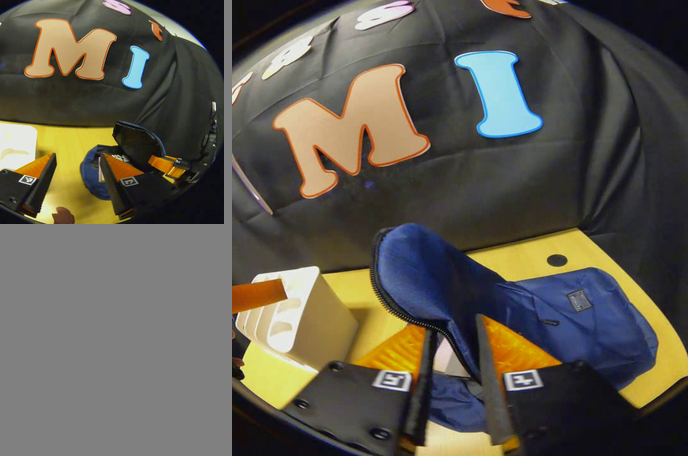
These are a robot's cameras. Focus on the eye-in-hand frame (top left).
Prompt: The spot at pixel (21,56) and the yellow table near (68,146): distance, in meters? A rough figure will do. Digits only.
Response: 0.47

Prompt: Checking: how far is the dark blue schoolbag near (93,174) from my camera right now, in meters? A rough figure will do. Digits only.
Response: 0.28

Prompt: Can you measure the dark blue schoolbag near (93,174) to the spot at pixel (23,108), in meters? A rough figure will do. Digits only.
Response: 0.42

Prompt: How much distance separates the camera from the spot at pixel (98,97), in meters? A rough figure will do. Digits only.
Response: 0.45

